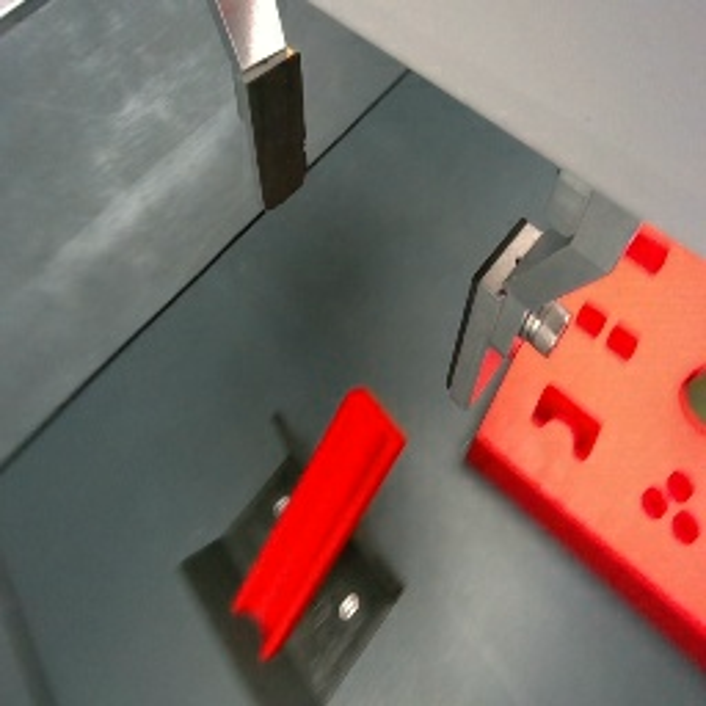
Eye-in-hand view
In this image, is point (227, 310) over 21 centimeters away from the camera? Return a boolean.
True
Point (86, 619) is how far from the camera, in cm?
The depth is 32.9 centimeters.
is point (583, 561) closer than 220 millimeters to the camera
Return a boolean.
False
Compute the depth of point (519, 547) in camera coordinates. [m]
0.326 meters or so.
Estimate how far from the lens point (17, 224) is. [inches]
It's roughly 14.0 inches from the lens.
